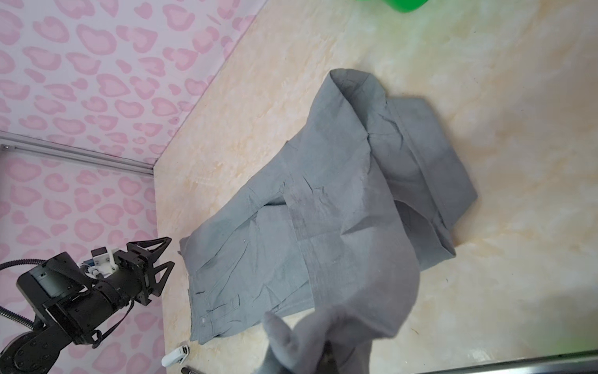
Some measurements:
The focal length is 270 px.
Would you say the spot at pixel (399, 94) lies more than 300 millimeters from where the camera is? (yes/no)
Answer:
yes
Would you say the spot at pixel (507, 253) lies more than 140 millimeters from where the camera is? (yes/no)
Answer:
yes
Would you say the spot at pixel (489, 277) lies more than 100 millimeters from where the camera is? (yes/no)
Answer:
yes
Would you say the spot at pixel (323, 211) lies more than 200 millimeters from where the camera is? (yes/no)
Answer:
yes
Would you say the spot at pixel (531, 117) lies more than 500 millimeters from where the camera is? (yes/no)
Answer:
no
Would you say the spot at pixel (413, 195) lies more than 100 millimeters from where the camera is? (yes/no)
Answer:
yes
